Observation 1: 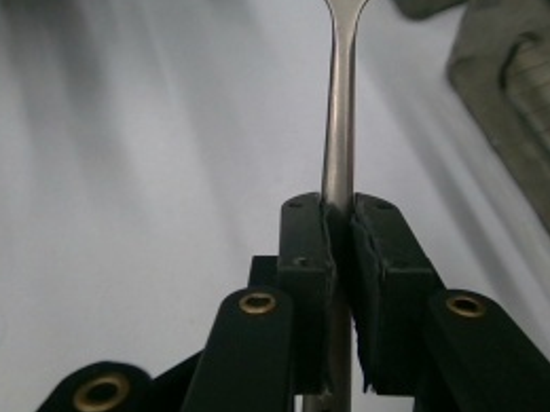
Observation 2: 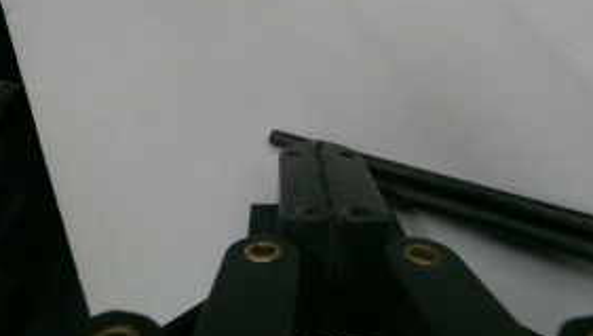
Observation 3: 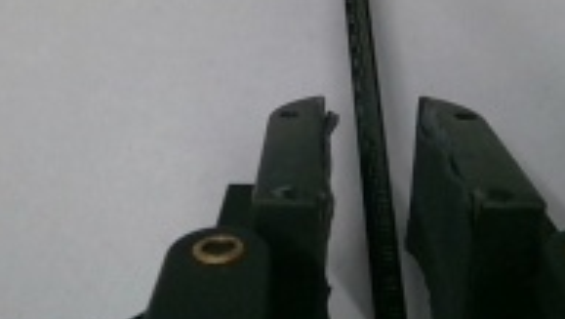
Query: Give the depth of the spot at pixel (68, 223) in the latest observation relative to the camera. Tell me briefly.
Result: Its depth is about 0.125 m.
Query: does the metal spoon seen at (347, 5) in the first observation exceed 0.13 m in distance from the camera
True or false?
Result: False.
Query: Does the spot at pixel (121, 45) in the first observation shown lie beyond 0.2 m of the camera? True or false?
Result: True.
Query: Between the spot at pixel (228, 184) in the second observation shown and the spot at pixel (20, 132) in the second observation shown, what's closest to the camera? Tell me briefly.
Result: Looks like the spot at pixel (228, 184) in the second observation shown.
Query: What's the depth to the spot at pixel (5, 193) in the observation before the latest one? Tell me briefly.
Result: That's 0.212 m.
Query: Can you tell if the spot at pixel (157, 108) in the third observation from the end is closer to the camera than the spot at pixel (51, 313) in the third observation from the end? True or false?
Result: False.
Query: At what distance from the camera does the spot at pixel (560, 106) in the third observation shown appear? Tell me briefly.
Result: Maybe 0.123 m.
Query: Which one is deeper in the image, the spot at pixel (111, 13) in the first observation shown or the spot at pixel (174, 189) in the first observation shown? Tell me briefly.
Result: The spot at pixel (111, 13) in the first observation shown.
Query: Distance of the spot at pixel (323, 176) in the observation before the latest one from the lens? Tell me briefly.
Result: Roughly 0.087 m.
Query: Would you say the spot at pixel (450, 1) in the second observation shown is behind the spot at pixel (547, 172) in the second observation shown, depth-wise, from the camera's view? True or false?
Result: True.
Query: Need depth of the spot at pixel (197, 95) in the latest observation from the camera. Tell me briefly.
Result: Its depth is about 0.130 m.
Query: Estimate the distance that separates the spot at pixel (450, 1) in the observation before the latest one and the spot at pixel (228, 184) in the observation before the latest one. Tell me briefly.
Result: It's about 0.084 m.
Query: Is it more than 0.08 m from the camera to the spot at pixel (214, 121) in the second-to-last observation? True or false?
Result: True.
